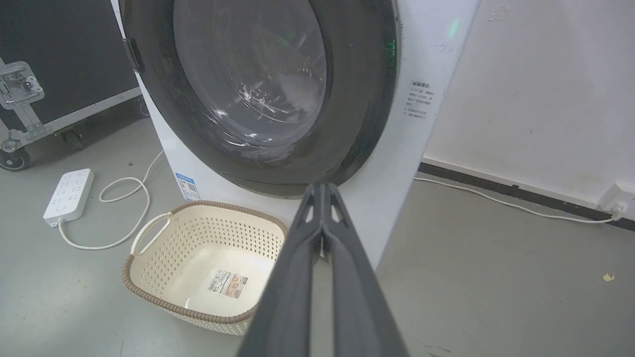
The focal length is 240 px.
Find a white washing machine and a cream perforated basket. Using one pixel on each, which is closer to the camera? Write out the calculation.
White washing machine: at (294, 86), depth ~ 41.2 cm
Cream perforated basket: at (199, 270), depth ~ 60.5 cm
Depths: 41.2 < 60.5
Closer: white washing machine
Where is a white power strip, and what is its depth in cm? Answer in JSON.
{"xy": [65, 209], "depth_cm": 71.1}
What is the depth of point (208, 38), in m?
0.42
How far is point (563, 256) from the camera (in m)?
0.67
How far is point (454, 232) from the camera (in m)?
0.74
